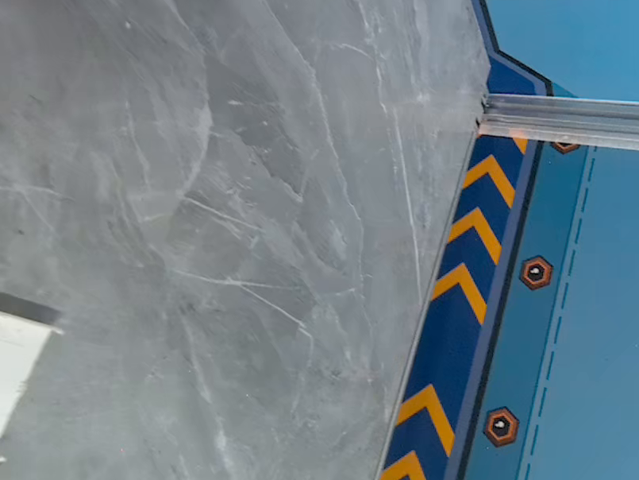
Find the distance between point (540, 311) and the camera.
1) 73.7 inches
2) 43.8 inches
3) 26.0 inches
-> 3
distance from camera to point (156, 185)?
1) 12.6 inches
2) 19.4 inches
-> 1
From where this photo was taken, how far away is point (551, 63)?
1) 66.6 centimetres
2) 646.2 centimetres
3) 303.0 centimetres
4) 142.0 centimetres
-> 1
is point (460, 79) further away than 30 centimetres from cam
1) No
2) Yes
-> 2
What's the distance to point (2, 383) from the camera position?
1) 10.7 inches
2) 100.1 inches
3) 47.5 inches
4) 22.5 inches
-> 1
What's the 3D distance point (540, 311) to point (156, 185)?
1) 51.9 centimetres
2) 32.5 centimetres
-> 1
